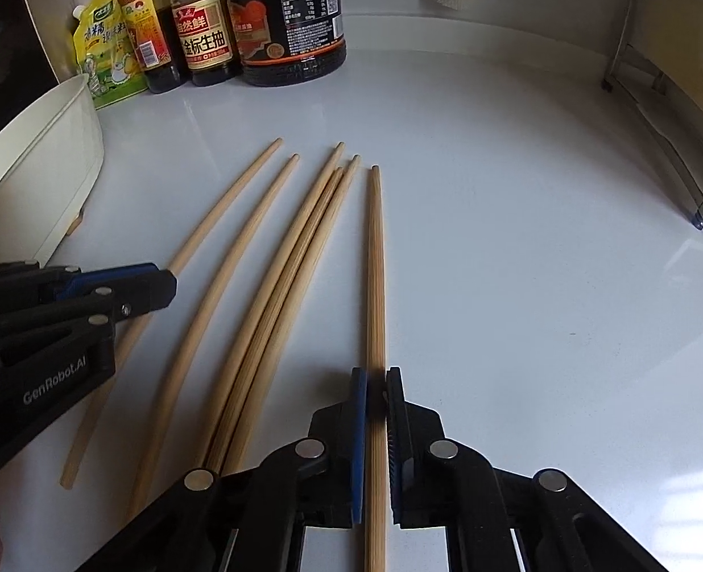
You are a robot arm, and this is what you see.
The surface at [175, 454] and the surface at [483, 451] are 12 cm apart.
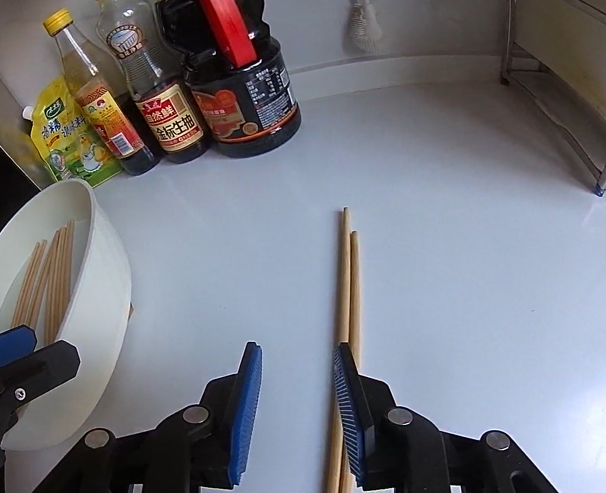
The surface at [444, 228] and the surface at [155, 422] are 26 cm apart.
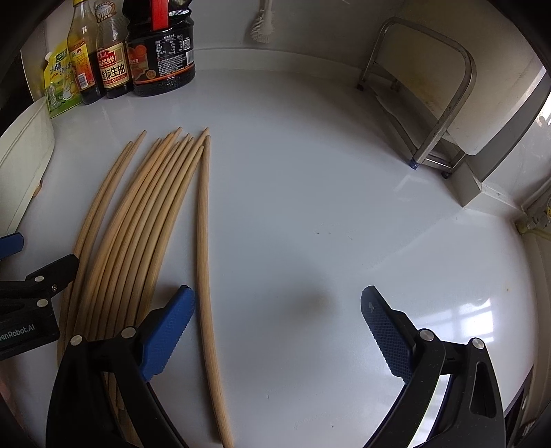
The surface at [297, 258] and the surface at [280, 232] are 2 cm apart.
